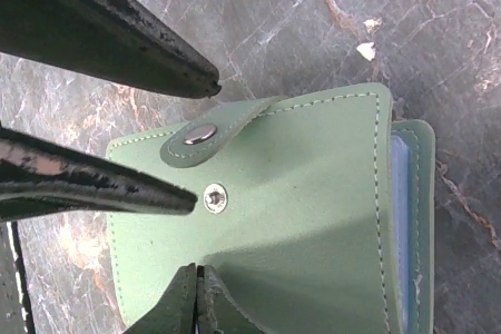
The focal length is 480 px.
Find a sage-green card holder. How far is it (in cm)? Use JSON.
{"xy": [307, 225], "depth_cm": 12.5}
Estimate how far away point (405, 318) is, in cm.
12.7
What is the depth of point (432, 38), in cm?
12.9
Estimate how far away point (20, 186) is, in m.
0.083
